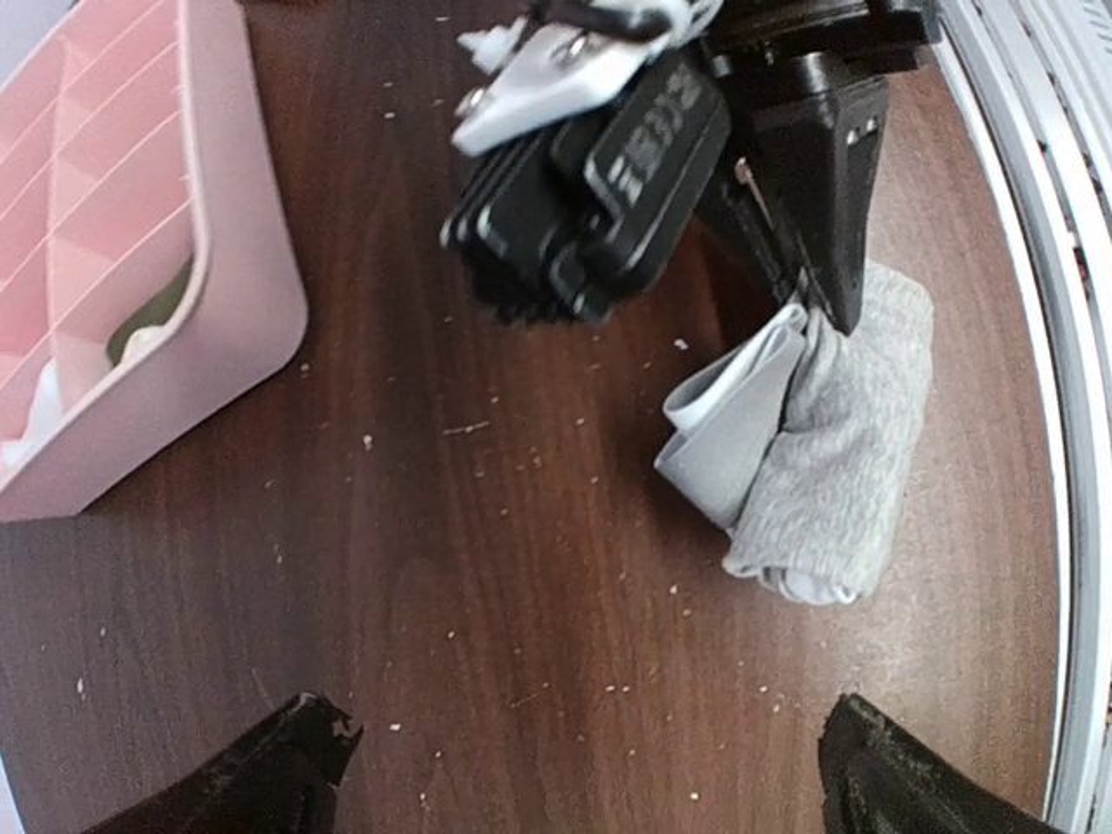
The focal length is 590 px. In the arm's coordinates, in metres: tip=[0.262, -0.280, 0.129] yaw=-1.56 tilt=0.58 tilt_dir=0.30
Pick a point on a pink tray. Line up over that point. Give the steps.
Pink tray: at (136, 172)
Where the gripper would land: (635, 619)
Gap right in the picture ≈ -0.226 m
Gap up in the picture ≈ 0.191 m
Picture right, in the arm's axes = (cos(yaw), sin(yaw)) = (cos(-1.56), sin(-1.56)) = (0.011, -1.000)
Picture up, in the arm's axes = (-sin(yaw), cos(yaw)) = (1.000, 0.011)
Move = gap right × picture right + gap up × picture up = -0.226 × (0.011, -1.000) + 0.191 × (1.000, 0.011) = (0.189, 0.228) m
Target = tip + move = (0.262, -0.280) + (0.189, 0.228) = (0.451, -0.052) m
Distance to move = √(0.189² + 0.228²) = 0.296 m
Lined up to begin with (within 0.02 m)? 0.296 ≥ 0.02, so no
